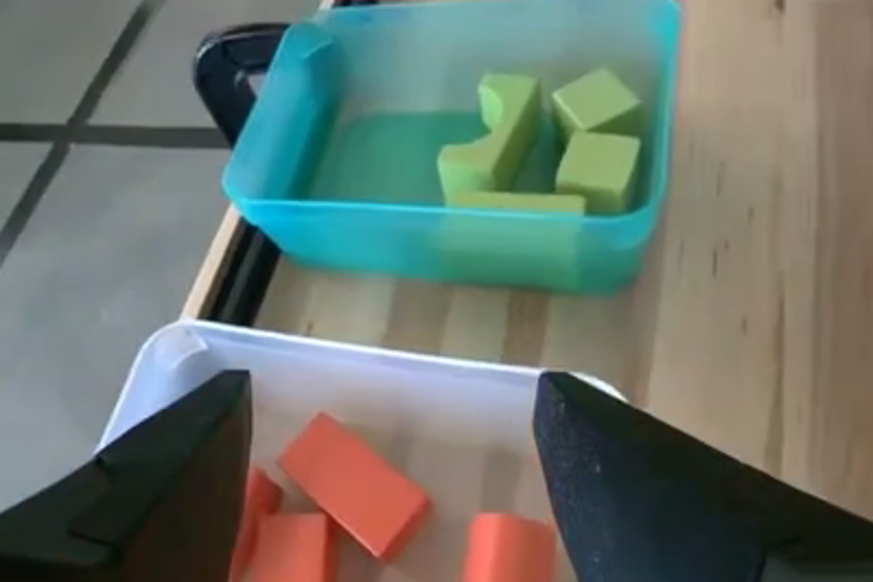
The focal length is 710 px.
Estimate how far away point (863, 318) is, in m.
0.268
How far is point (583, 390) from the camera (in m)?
0.098
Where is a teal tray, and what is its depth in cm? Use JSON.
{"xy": [292, 125], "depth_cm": 36.9}
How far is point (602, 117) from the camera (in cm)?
31.7
